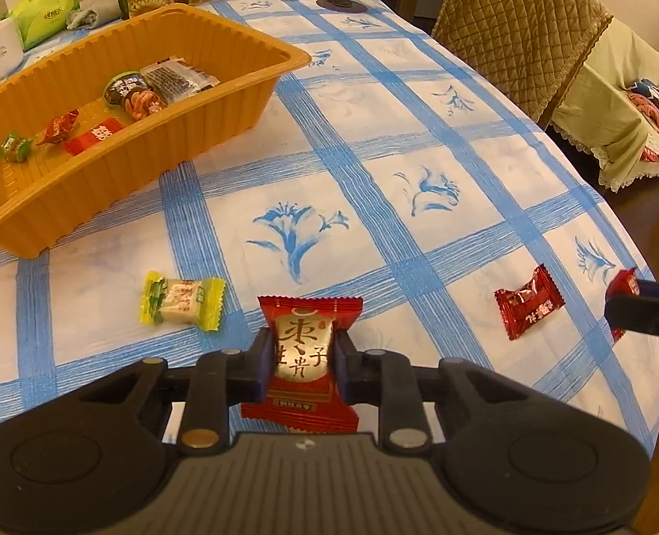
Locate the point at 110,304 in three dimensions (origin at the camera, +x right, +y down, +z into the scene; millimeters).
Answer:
(-126, 23, 178)

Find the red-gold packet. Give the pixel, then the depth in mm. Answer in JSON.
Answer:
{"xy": [301, 354], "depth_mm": 133}

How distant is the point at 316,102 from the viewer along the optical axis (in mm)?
303

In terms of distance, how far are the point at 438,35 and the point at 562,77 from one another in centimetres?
37.7

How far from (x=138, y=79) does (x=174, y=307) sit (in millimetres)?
238

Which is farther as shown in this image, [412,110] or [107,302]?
[412,110]

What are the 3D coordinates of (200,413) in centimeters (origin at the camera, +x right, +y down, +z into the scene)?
(-2.7, 3.1, 6.7)

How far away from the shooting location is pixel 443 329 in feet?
0.661

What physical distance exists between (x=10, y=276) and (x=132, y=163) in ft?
0.400

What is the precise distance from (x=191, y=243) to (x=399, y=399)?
6.75 inches

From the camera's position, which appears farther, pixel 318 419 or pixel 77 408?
pixel 318 419

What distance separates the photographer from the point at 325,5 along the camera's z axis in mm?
474

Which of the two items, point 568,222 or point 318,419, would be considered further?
point 568,222

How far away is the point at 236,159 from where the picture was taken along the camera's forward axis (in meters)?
0.249

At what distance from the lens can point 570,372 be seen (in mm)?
196

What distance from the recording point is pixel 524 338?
205 mm

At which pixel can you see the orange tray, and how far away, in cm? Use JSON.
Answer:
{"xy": [228, 106], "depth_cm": 22.1}

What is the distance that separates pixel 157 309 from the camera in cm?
17.3

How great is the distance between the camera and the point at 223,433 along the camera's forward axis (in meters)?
0.062
